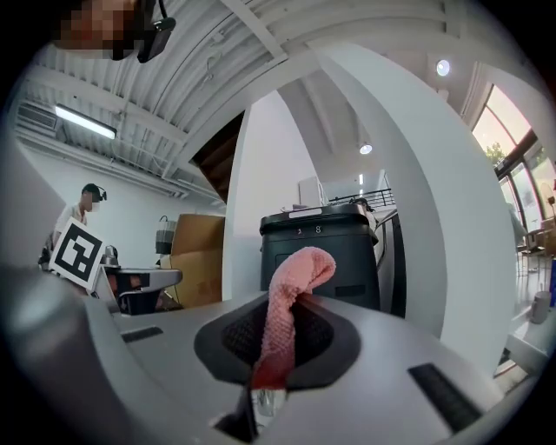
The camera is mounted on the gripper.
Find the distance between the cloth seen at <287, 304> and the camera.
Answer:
around 88 mm
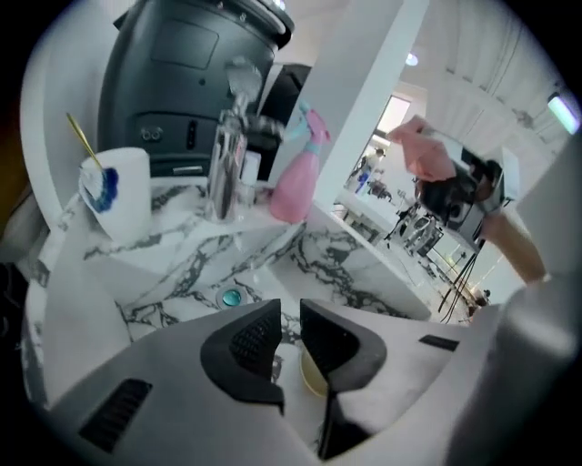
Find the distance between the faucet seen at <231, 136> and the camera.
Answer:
around 133 mm
